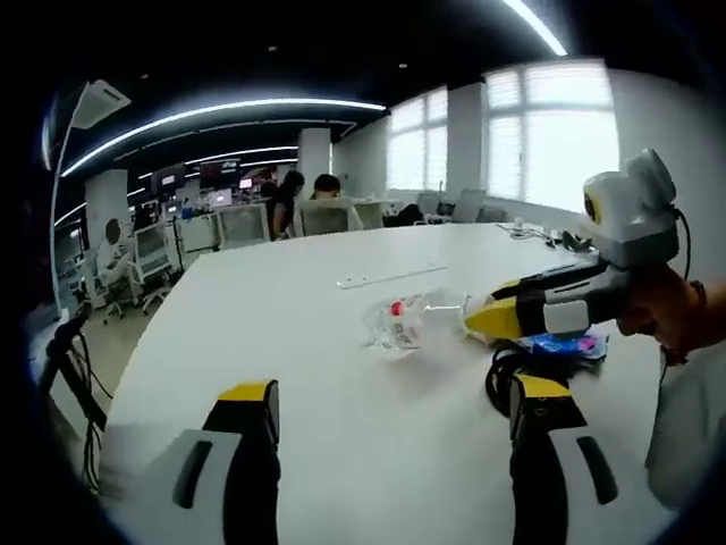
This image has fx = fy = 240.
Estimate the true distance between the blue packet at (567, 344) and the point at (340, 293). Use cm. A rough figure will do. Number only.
40

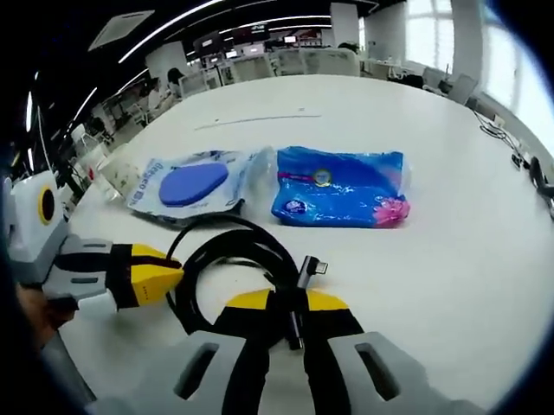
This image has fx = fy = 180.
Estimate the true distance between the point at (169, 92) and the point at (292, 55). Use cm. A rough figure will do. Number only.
207

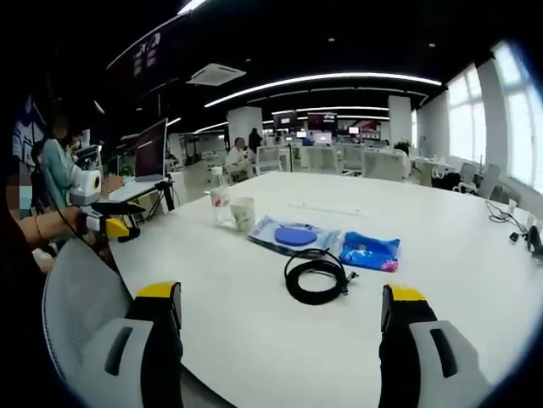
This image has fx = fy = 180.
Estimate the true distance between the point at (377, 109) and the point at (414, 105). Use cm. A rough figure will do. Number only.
149

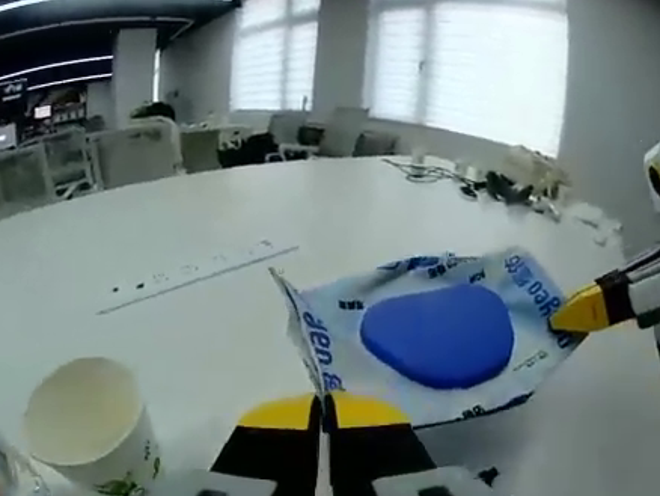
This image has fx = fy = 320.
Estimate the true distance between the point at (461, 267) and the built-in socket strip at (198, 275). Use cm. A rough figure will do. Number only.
30

